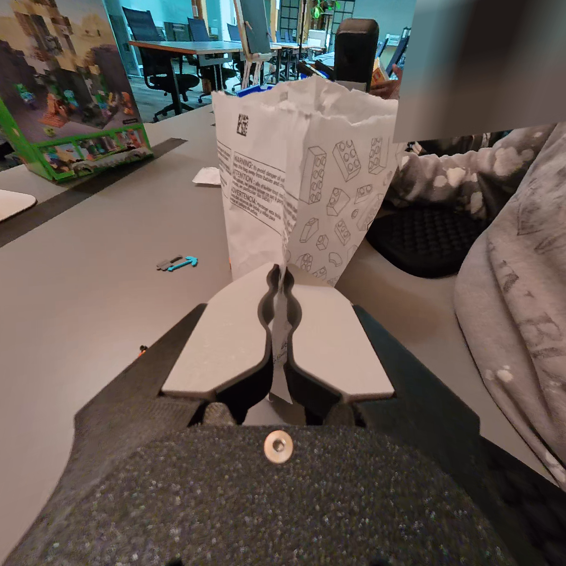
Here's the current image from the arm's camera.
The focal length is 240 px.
1. what is distance of the point at 319,407 to the camera
Answer in a sentence.
I'd estimate 2.8 inches.
2. how far behind the point at 452,169, depth-wise, is the point at 180,123? Tell me briefly.
Roughly 13.8 inches.
3. Estimate how far from the lens the point at 447,465 is. Tell me briefly.
Close to 2.0 inches.
4. What's the length of the vector from the point at 49,387 to the point at 319,407? Tell me briefly.
Estimated: 8.8 inches.
5. Along the viewing direction, how far away is the point at 275,303? Tell me briefly.
Somewhere near 5.3 inches.
